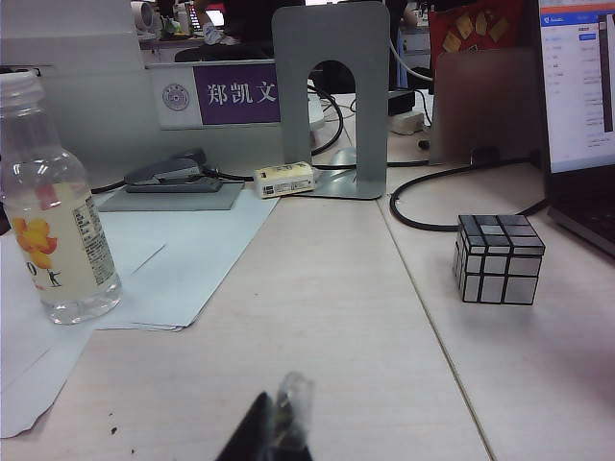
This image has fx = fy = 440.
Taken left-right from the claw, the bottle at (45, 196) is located 19.7 cm to the left.
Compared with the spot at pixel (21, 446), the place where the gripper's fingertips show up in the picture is higher.
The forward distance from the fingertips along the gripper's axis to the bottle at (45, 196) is 22.9 cm.
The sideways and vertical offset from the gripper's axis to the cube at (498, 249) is 15.3 cm to the right and 11.6 cm down.
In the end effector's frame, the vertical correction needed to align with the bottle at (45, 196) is 7.0 cm down.
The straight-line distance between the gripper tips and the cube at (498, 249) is 30.2 cm.
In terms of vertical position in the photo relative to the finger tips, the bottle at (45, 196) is further up.
